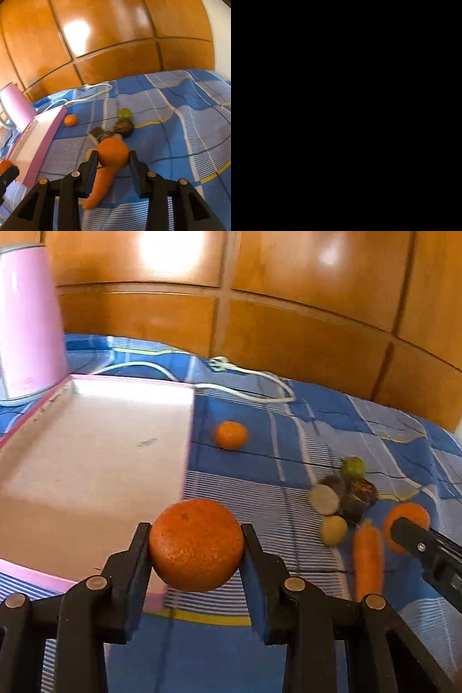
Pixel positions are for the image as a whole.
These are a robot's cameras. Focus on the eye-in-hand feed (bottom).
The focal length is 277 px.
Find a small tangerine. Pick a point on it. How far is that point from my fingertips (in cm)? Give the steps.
Where the fingertips would meet: at (193, 529), depth ~ 13.1 cm
Small tangerine: at (231, 434), depth ~ 30.5 cm
Ahead = object depth - fingertip depth = 30.5 - 13.1 = 17.4 cm
Right of the fingertips ~ 4.1 cm
Down from the fingertips ~ -6.0 cm
Distance = sqrt(ahead**2 + right**2 + down**2) = sqrt(17.4**2 + 4.1**2 + (-6.0)**2) = 18.9 cm
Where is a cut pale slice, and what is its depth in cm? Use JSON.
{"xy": [324, 499], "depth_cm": 24.3}
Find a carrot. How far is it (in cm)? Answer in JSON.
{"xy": [367, 560], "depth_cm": 18.3}
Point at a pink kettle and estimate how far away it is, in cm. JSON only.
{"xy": [16, 324], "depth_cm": 28.3}
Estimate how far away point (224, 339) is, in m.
0.503
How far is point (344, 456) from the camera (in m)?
0.337
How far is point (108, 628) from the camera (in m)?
0.063
